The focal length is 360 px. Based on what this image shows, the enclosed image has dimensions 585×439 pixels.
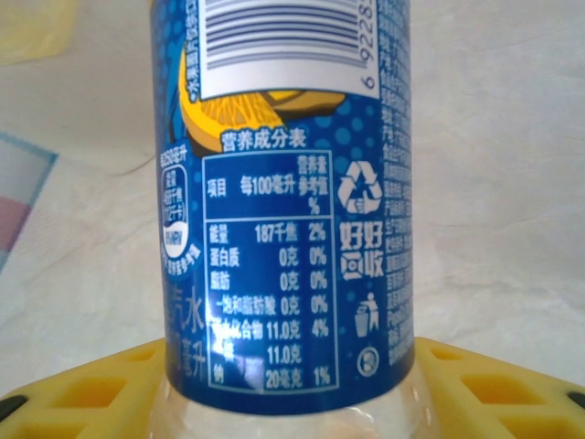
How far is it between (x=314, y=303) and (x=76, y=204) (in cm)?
55.4

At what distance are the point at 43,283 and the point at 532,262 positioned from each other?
56.3cm

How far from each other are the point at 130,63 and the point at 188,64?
367 millimetres

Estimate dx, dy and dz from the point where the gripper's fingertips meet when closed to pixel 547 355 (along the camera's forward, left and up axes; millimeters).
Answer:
(103, -141, -39)

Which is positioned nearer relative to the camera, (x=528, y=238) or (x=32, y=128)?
(x=528, y=238)

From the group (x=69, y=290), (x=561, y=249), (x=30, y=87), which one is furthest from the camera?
(x=69, y=290)

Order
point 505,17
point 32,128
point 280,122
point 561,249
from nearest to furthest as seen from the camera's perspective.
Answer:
point 280,122
point 561,249
point 505,17
point 32,128

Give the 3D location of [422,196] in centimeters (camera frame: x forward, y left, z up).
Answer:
(26.2, -9.8, 1.8)

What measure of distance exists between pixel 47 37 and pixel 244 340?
1.165 ft

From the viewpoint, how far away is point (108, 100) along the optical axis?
0.373 meters

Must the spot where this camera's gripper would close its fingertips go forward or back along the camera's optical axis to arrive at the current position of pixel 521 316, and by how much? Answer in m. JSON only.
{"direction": "forward", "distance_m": 0.114}

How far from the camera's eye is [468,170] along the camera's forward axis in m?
0.251

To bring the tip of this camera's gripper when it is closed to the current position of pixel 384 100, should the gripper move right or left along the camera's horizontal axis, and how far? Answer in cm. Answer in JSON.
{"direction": "right", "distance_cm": 1.7}

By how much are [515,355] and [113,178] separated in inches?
19.10

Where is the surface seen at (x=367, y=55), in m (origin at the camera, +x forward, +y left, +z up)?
(0.068, -0.015, 0.031)

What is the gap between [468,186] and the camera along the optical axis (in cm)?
24.8

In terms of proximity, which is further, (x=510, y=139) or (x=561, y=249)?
(x=510, y=139)

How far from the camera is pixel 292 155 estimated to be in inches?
2.45

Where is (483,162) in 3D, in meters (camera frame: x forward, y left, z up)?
(0.248, -0.136, 0.041)

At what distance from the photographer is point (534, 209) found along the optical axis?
222 millimetres

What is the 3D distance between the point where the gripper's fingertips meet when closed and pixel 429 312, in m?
0.169

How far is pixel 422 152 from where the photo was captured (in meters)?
0.273

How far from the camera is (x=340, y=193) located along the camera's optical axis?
0.064 meters

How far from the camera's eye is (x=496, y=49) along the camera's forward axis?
0.271 m

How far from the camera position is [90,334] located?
40.2 centimetres

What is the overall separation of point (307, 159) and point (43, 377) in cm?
50.1

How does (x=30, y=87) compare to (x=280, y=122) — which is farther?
(x=30, y=87)
